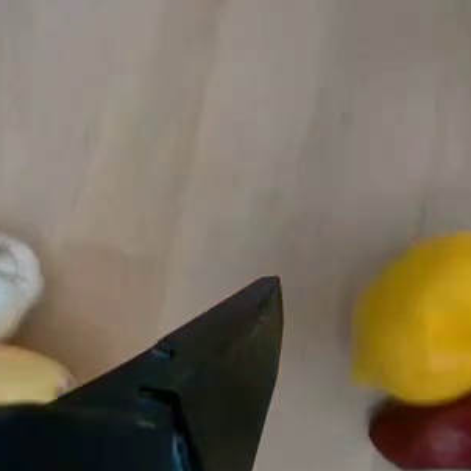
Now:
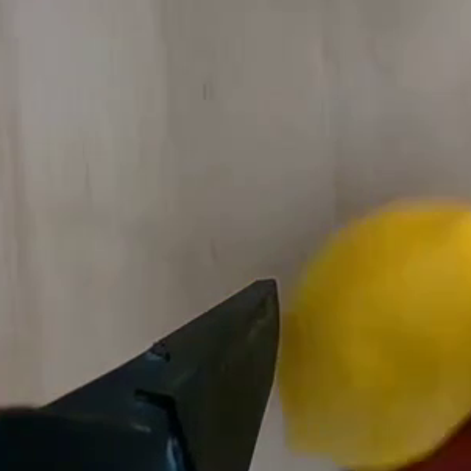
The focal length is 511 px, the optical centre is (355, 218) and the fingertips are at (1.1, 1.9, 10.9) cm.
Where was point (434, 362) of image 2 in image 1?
[469, 341]
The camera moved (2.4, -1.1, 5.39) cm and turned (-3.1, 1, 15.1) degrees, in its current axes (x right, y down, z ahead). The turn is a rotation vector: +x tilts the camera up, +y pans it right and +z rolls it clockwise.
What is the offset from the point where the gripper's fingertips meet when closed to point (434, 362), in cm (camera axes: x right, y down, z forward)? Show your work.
In image 1: (469, 341)
Lens distortion: small
With the camera's turn undone = (469, 341) rotated by (3.1, -1, -15.1) degrees = (483, 280)
Disparity in y = 280 - 362 = -82 px
Pixels from centre = 280 - 218 = 62 px
Depth = (focal length * move down - pixels from centre * move ahead) / disparity = (511 * (-1.1) - 62 * 5.39) / (-82) = (-562.1 - 334.18) / (-82) = -896.28 / (-82) = 10.9 cm
Right of the camera = (x - centre x) * depth / focal length = (434 - 355) * 10.9 / 511 = 1.7 cm
Down from the camera = (y - centre y) * depth / focal length = (362 - 218) * 10.9 / 511 = 3.1 cm
Offset = (right, down, depth) - fingertips = (1.7, 3.1, 10.9) - (1.1, 1.9, 10.9) = (0.6, 1.2, 0.0) cm
Between the fingers? maybe
